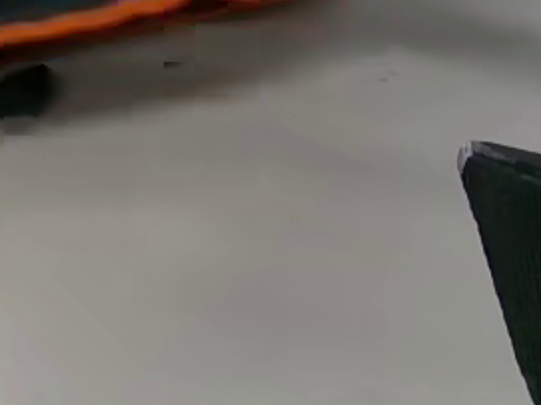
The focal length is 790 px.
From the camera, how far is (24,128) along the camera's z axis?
0.738ft

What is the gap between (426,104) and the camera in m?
0.242

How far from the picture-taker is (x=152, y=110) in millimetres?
233

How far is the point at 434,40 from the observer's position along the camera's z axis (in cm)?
26.0

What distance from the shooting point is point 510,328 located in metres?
0.100

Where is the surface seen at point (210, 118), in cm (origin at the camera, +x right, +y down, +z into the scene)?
(-1.8, -2.5, 23.3)

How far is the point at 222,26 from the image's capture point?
260 millimetres

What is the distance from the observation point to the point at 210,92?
0.786ft

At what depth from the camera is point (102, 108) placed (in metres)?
0.233

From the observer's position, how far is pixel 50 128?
0.226 meters
